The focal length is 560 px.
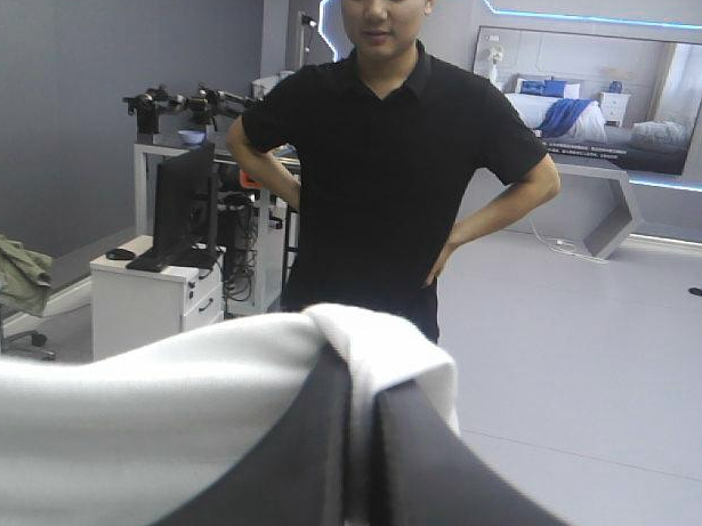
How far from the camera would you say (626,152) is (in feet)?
14.03

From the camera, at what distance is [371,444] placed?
0.311ft

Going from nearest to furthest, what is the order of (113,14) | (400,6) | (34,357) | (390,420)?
(390,420) < (400,6) < (34,357) < (113,14)

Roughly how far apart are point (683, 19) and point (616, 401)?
2997 millimetres

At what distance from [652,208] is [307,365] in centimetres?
485.2

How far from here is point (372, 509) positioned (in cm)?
9.4

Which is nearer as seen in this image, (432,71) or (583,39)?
(432,71)

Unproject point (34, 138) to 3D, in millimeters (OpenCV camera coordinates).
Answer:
(-1596, -630, 2854)

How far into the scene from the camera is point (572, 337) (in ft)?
9.95

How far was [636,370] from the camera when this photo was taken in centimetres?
275.2

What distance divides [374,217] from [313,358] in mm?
1240

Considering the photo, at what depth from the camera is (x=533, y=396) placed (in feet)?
8.00

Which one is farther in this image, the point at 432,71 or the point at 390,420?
the point at 432,71

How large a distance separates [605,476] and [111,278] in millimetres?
1921

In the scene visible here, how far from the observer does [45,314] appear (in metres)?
2.97

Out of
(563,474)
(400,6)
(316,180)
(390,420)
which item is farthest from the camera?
(563,474)

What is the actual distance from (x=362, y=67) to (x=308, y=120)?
17.5 cm

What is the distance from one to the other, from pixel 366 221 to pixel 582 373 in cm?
178.5

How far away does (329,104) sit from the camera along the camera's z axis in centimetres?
126.8

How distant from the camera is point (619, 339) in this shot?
120.61 inches

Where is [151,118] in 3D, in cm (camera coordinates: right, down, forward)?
(-109.4, -79.6, 307.7)

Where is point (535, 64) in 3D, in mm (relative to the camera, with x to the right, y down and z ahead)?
(1423, -1531, 4298)

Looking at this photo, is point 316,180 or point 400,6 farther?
point 316,180
